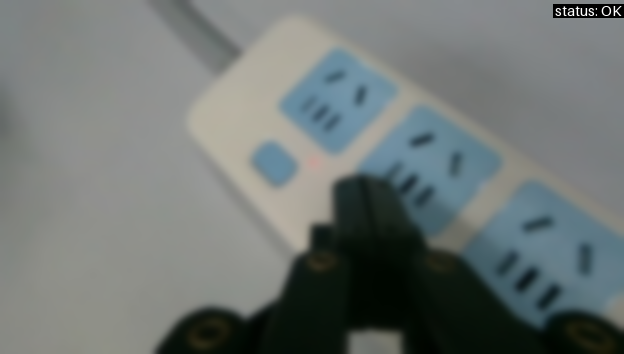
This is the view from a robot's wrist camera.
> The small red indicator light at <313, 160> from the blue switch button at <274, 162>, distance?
1.5 cm
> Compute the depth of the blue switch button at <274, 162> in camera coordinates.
12.9 cm
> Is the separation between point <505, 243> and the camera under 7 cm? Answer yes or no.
no
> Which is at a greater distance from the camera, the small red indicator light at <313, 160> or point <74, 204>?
point <74, 204>
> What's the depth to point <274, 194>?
12.5 cm
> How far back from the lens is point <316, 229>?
9.0 cm
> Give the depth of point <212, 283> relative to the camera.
15.2 cm
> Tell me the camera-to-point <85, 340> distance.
16.2 cm
